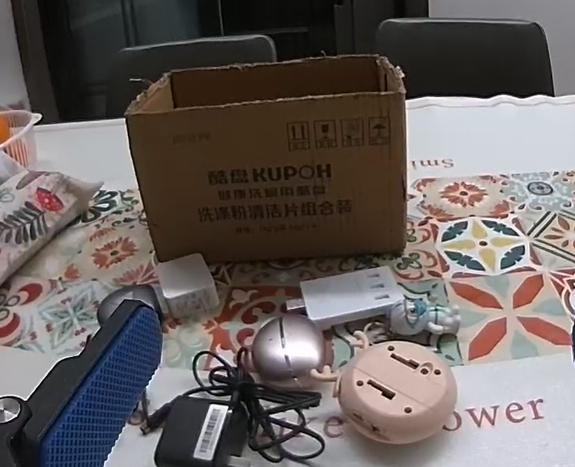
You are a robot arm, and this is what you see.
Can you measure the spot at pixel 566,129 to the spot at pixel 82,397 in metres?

0.74

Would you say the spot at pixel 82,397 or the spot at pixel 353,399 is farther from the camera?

spot at pixel 353,399

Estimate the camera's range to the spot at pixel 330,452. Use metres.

0.28

